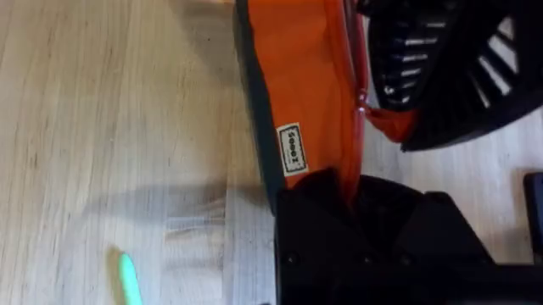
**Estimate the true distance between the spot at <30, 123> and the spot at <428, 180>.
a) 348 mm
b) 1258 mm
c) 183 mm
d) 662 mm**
a)

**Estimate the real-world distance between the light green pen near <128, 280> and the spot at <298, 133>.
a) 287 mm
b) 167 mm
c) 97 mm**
b)

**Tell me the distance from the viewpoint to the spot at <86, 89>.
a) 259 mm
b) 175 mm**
a)

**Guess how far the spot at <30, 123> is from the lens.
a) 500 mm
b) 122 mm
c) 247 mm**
c)

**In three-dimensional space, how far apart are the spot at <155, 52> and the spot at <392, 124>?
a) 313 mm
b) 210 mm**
b)

